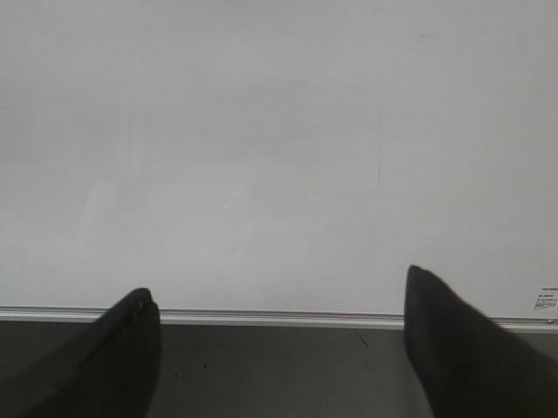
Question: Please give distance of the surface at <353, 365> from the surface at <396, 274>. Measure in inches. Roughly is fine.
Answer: 29 inches

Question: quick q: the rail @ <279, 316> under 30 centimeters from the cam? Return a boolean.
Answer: false

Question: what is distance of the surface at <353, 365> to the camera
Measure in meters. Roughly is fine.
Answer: 1.03 meters

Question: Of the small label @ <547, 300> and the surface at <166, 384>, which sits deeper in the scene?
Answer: the surface at <166, 384>

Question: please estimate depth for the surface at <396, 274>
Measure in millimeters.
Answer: 376 millimeters

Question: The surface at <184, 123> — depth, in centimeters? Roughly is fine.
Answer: 31 centimeters

